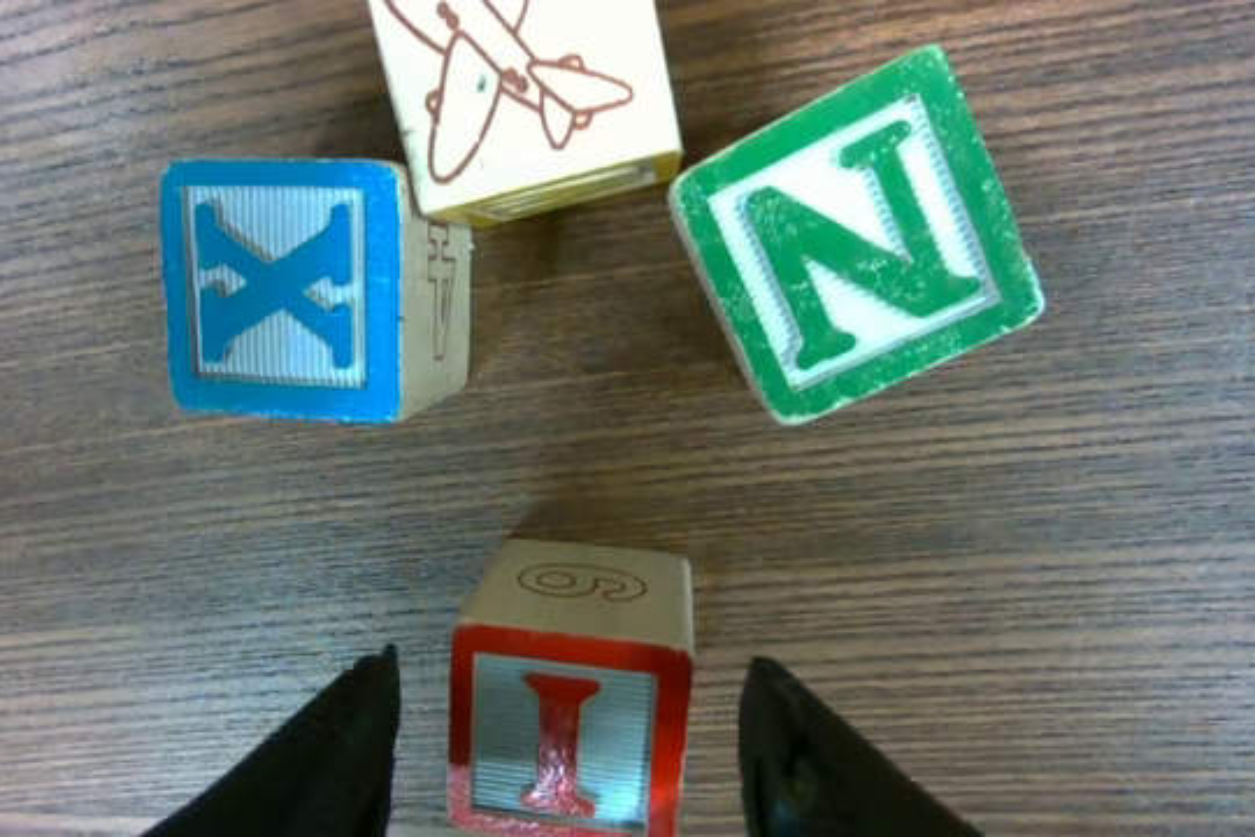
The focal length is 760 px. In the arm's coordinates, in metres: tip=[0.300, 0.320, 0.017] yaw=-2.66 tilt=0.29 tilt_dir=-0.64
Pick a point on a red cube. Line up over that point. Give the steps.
Red cube: pixel (572, 698)
Going straight down, the gripper lands at: (567, 693)
Gap right in the picture ≈ 0.001 m
Gap up in the picture ≈ 0.003 m
Picture right, in the arm's axes = (cos(yaw), sin(yaw)) = (cos(-2.66), sin(-2.66)) = (-0.886, -0.463)
Picture up, in the arm's axes = (-sin(yaw), cos(yaw)) = (0.463, -0.886)
Move = gap right × picture right + gap up × picture up = 0.001 × (-0.886, -0.463) + 0.003 × (0.463, -0.886) = (0.001, -0.003) m
Goal = tip + move = (0.300, 0.320) + (0.001, -0.003) = (0.301, 0.317) m
Distance to move = √(0.001² + (-0.003)²) = 0.003 m
Lined up before moving (within 0.02 m)? 0.003 < 0.02, so yes
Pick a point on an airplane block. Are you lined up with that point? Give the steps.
Airplane block: pixel (528, 175)
Going straight down, the gripper lands at: (567, 693)
Gap right in the picture ≈ -0.003 m
Gap up in the picture ≈ 0.063 m
Picture right, in the arm's axes = (cos(yaw), sin(yaw)) = (cos(-2.66), sin(-2.66)) = (-0.886, -0.463)
Picture up, in the arm's axes = (-sin(yaw), cos(yaw)) = (0.463, -0.886)
Move = gap right × picture right + gap up × picture up = -0.003 × (-0.886, -0.463) + 0.063 × (0.463, -0.886) = (0.032, -0.054) m
Goal = tip + move = (0.300, 0.320) + (0.032, -0.054) = (0.332, 0.266) m
Distance to move = √(0.032² + (-0.054)²) = 0.063 m
Lined up (within 0.02 m)? 0.063 ≥ 0.02, so no
